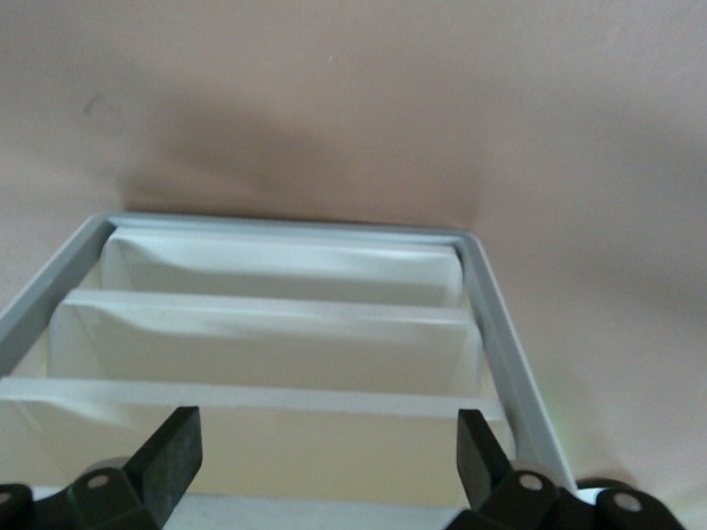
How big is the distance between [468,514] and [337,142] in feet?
0.802

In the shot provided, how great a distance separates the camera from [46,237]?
34.7cm

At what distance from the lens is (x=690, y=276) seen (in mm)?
348

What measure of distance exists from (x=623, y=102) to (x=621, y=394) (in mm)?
317

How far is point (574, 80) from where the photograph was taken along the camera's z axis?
0.850 feet

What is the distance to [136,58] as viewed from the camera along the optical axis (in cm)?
26.1

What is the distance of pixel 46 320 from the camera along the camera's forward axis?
0.249 m

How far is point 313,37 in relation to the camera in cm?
25.0

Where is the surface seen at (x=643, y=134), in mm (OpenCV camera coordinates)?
(187, -84, 277)

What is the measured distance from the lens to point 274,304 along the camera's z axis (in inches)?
10.43

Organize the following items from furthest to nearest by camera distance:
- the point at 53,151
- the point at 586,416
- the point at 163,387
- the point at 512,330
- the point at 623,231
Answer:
1. the point at 586,416
2. the point at 623,231
3. the point at 53,151
4. the point at 512,330
5. the point at 163,387

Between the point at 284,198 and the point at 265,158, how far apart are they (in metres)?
0.032

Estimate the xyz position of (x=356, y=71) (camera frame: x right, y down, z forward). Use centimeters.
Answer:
(0.2, -11.6, 26.1)

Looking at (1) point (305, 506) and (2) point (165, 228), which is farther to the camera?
(2) point (165, 228)

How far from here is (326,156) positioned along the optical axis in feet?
0.972

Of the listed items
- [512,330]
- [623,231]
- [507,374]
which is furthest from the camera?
[623,231]

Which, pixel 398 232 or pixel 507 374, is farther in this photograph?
pixel 398 232

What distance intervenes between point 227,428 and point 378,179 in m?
0.186

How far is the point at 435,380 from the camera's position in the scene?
297 millimetres

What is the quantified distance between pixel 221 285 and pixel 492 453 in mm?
263

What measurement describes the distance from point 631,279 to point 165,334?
0.356m

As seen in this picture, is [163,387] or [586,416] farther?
[586,416]

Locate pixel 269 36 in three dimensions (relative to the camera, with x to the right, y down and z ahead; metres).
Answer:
(-0.048, -0.132, 0.251)
